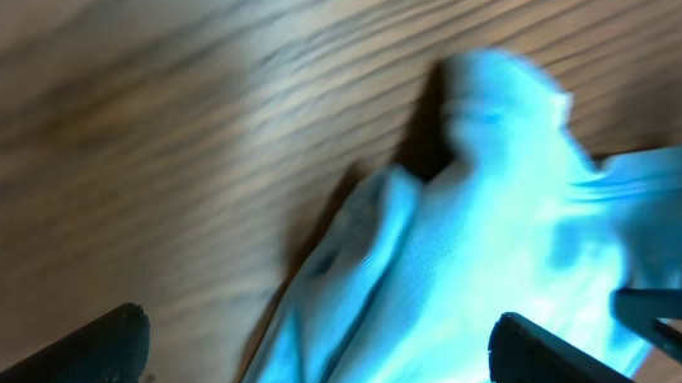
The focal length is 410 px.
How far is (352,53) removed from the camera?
152 millimetres

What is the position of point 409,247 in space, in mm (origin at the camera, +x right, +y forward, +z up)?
(24, 149, -20)

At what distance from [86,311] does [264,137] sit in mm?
91

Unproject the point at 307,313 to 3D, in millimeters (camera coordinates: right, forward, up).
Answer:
(-13, 156, -46)

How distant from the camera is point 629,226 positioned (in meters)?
0.20

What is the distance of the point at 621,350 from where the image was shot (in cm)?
19.8

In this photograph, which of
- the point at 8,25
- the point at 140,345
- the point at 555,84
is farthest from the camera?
the point at 555,84

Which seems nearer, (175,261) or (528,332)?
(528,332)

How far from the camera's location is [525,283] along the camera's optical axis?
0.17 m

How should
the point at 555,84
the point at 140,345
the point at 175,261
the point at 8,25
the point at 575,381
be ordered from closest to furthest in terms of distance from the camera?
the point at 575,381 → the point at 140,345 → the point at 8,25 → the point at 175,261 → the point at 555,84

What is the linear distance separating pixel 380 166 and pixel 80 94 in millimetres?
110

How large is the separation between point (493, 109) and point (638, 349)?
14.0 cm

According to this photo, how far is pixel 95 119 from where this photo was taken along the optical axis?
0.13 m

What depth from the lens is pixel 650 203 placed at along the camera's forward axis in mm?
197

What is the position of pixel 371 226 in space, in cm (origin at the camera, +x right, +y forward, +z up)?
(1.1, 15.4, -1.3)

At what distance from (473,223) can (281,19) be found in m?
0.10

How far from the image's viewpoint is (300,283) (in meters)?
0.16

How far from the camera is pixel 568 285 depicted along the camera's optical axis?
0.18 m

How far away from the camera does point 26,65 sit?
122mm

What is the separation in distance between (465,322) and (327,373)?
0.182 ft

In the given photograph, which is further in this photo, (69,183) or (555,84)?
(555,84)

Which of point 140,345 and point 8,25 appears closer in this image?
point 140,345

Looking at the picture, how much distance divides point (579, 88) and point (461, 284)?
108mm
